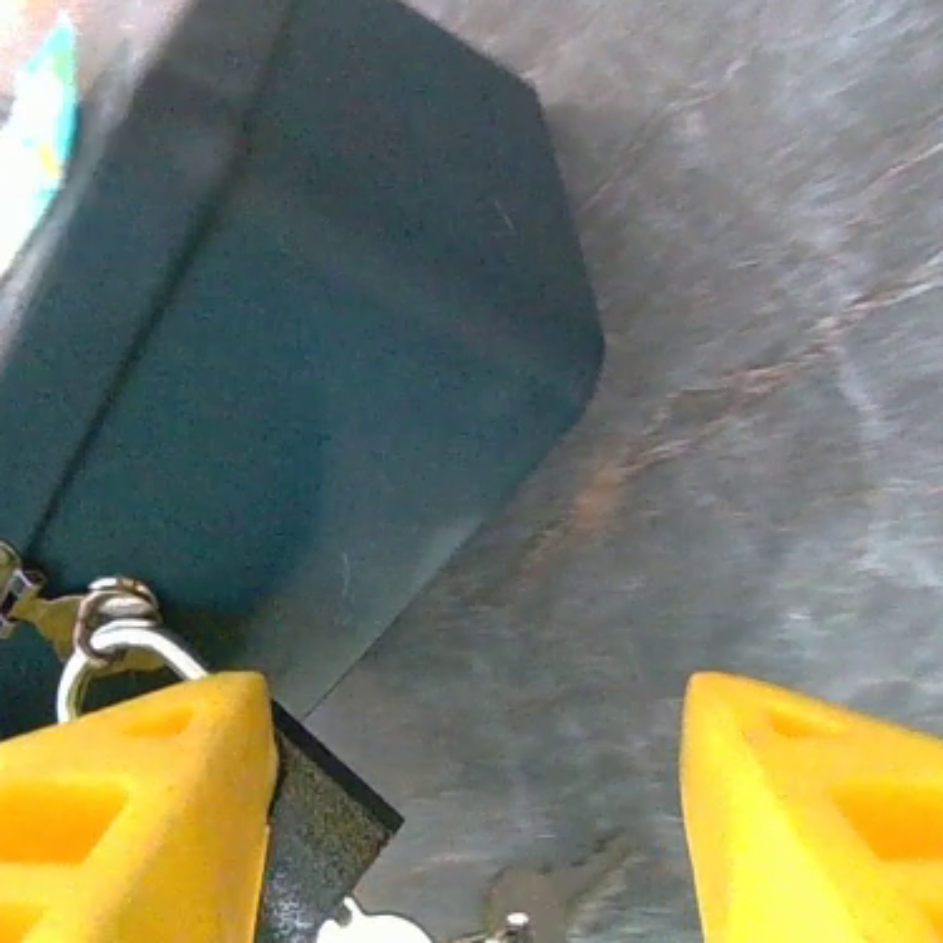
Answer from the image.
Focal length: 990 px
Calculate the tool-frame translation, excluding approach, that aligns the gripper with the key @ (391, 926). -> left: 1.3 cm / down: 7.0 cm
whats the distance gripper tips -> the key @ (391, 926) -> 7.6 cm
